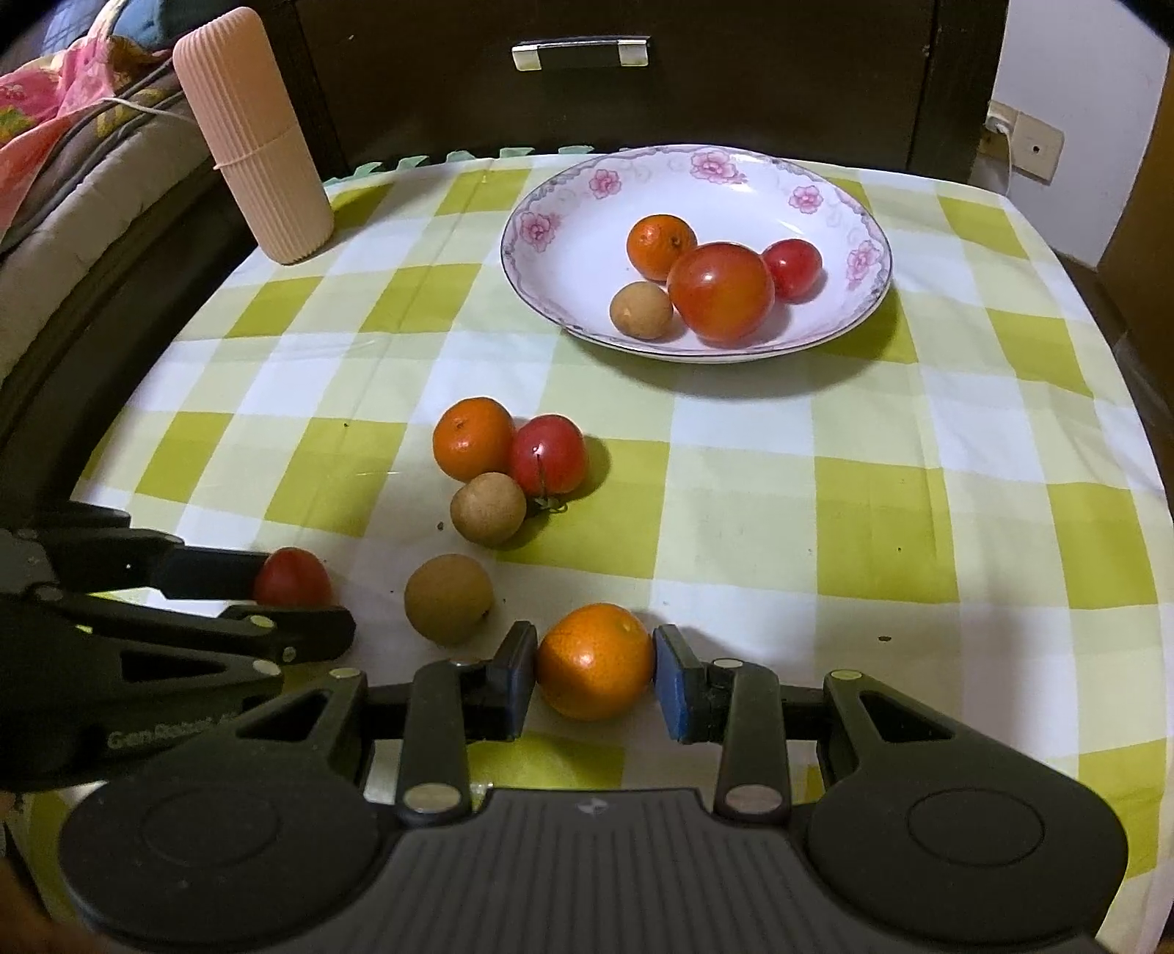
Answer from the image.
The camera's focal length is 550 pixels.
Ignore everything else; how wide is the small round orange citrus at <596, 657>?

Maybe 3.1 centimetres.

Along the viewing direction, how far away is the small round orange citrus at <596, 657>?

It's 12.7 centimetres away.

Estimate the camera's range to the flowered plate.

Maybe 25.0 centimetres.

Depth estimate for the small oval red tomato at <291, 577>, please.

Estimated at 16.2 centimetres.

